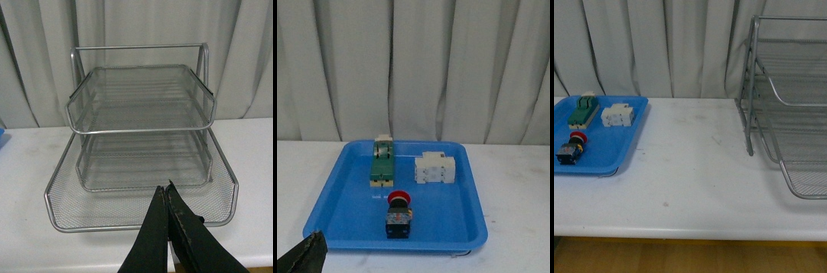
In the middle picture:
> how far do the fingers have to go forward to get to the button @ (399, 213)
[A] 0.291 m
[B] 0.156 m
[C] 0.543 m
[A] 0.291 m
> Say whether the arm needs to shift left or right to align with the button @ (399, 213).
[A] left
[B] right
[A] left
